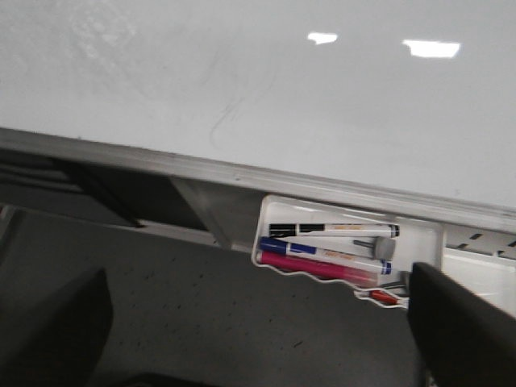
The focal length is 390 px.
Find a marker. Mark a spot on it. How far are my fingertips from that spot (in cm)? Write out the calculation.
Where the fingertips would meet: at (263, 292), depth ~ 11.7 cm
Marker: at (271, 245), depth ~ 44.5 cm
Forward = object depth - fingertip depth = 44.5 - 11.7 = 32.8 cm
Right of the fingertips ~ 1.1 cm
Down from the fingertips ~ 3.6 cm
Distance = sqrt(forward**2 + right**2 + down**2) = sqrt(32.8**2 + 1.1**2 + 3.6**2) = 33.0 cm
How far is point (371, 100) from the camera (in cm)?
26.6
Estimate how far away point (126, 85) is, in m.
0.307
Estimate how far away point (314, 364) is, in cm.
100.8
